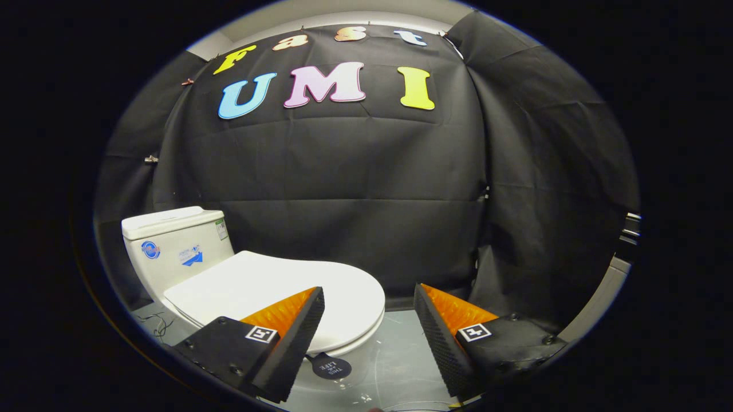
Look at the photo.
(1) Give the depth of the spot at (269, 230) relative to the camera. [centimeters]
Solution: 69.3 centimeters
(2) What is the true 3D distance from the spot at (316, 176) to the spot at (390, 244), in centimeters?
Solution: 43.3 centimeters
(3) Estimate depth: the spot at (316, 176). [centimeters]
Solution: 68.9 centimeters
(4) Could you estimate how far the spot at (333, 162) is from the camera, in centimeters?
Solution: 68.8 centimeters
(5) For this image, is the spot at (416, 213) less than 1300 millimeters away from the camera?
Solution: yep
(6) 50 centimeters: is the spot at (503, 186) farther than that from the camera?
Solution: yep
